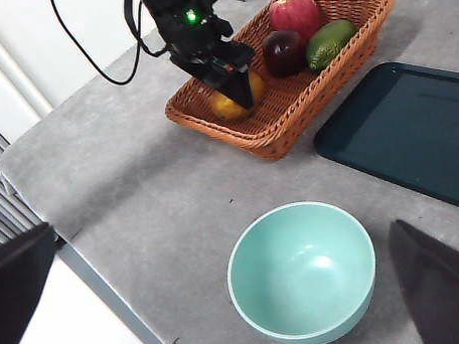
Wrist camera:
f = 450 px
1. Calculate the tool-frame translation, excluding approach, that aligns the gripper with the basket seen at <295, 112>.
The sideways and vertical offset from the gripper's axis to the basket seen at <295, 112> is 0.080 m to the right and 0.091 m down.
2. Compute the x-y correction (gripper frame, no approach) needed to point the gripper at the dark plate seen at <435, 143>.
The gripper should go 0.216 m to the right and 0.111 m down.
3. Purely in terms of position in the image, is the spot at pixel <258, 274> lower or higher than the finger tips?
In the image, the spot at pixel <258, 274> appears lower than the finger tips.
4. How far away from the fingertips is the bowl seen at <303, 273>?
Estimated at 0.305 m.
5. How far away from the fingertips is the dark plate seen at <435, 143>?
Estimated at 0.401 m.
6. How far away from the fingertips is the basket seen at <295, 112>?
Estimated at 0.377 m.
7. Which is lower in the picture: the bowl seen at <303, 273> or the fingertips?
In the picture, the bowl seen at <303, 273> appears lower than the fingertips.
